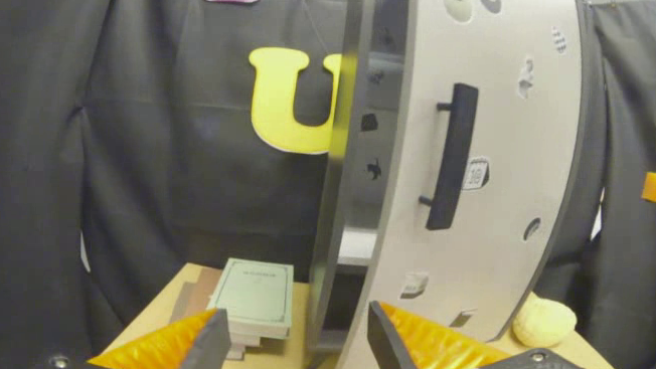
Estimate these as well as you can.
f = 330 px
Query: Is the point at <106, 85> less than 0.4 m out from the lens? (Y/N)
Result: N.
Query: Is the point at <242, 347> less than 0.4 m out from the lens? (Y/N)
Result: N.
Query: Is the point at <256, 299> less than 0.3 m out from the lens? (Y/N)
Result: N.
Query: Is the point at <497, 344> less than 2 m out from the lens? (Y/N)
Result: Y.
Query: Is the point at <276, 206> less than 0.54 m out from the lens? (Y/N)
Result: N.
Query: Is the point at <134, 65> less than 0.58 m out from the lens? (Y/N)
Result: N.
